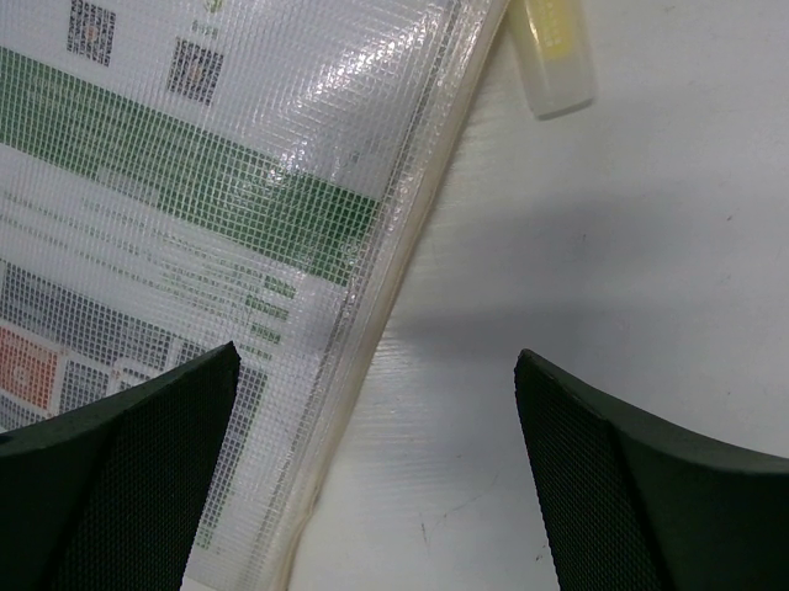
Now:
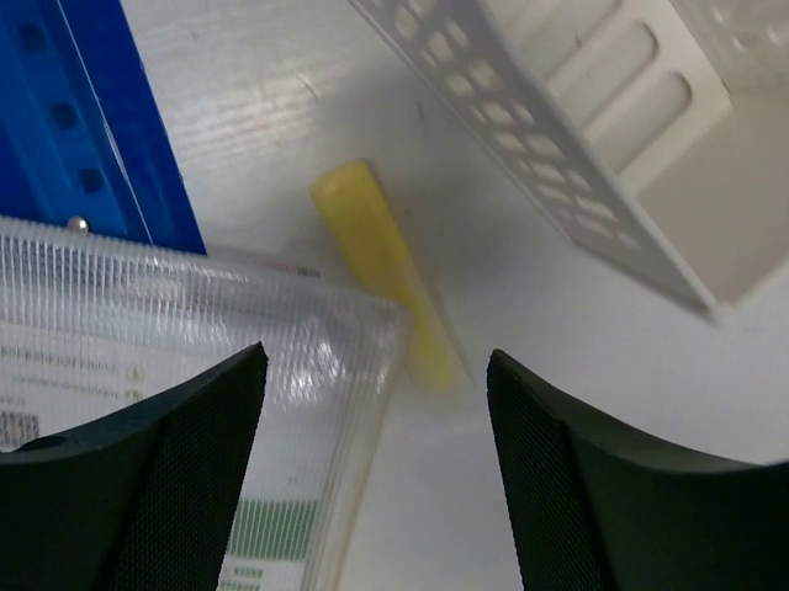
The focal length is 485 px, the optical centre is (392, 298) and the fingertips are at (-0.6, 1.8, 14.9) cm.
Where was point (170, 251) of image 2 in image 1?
out of view
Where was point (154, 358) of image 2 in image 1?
out of view
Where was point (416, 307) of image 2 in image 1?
out of view
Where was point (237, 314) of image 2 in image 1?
out of view
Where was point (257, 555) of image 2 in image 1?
[293, 266]
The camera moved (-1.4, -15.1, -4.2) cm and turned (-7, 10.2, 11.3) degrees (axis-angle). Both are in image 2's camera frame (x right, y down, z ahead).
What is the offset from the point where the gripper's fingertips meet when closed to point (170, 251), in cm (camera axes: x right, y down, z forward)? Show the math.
In image 1: out of view, so can't triangulate
Depth ≈ 17.5 cm
Right of the camera = (x - centre x) · depth / focal length = (170 - 392) · 17.5 / 485 = -8.0 cm
Down from the camera = (y - centre y) · depth / focal length = (251 - 298) · 17.5 / 485 = -1.7 cm
From the fingertips = (right, down, depth) - fingertips = (-8.0, -1.7, 17.5) - (-0.6, 1.8, 14.9) = (-7.4, -3.5, 2.6) cm
Between the fingers? no
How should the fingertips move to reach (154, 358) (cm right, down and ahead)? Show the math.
In image 1: out of view, so can't triangulate
Depth ≈ 18.5 cm
Right of the camera = (x - centre x) · depth / focal length = (154 - 392) · 18.5 / 485 = -9.1 cm
Down from the camera = (y - centre y) · depth / focal length = (358 - 298) · 18.5 / 485 = 2.3 cm
From the fingertips = (right, down, depth) - fingertips = (-9.1, 2.3, 18.5) - (-0.6, 1.8, 14.9) = (-8.5, 0.5, 3.6) cm
Between the fingers? no
